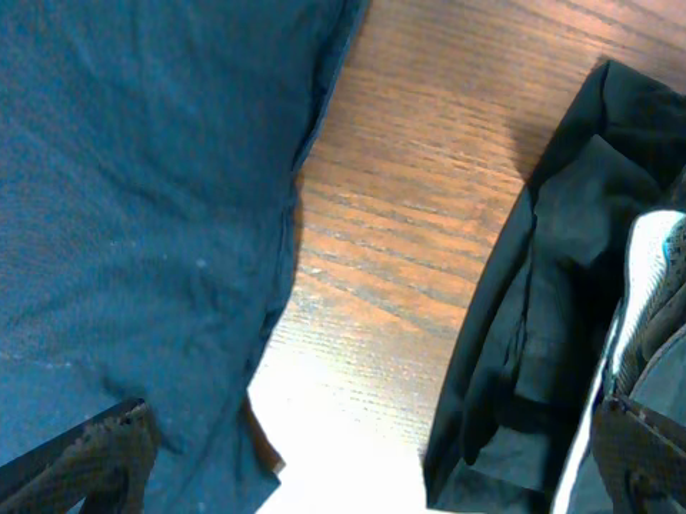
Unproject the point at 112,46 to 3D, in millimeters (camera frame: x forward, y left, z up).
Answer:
(194, 93, 85)

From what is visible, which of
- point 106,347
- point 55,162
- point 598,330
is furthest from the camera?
point 598,330

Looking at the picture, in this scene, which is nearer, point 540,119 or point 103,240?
point 103,240

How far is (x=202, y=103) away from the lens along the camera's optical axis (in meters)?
0.207

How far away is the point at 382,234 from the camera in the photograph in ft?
0.875

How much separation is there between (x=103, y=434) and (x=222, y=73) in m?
0.172

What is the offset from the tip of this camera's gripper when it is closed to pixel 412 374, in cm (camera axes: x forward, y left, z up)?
(17.3, -3.5, -3.5)

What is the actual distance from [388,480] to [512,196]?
0.182 metres

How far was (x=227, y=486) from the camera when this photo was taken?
0.808 feet

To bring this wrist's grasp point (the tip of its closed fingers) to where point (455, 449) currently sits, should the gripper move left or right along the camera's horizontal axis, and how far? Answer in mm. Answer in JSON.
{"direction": "right", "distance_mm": 58}

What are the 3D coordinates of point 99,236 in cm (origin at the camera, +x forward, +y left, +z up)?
(19.2, 9.7, 0.8)

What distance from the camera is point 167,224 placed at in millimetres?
203

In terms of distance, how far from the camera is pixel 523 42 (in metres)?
0.266

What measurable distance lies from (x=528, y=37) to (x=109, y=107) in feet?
0.743

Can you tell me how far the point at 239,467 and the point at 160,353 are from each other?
7.9cm

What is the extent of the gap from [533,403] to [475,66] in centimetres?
19.9

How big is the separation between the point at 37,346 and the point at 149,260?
5.5 centimetres

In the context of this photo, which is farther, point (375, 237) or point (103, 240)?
point (375, 237)

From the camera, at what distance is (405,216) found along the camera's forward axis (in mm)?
267

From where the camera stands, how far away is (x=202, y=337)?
22.2 cm

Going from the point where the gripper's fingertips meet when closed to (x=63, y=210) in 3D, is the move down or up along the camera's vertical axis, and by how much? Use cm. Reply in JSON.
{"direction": "up", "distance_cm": 5.2}

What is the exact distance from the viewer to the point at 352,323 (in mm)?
267

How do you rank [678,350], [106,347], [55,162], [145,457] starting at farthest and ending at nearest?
[678,350]
[106,347]
[55,162]
[145,457]

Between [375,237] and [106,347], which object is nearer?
[106,347]

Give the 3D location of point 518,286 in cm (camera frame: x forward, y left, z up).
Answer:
(26.4, -10.2, -1.7)

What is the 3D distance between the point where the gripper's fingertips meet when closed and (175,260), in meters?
0.141

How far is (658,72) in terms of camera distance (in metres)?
0.267
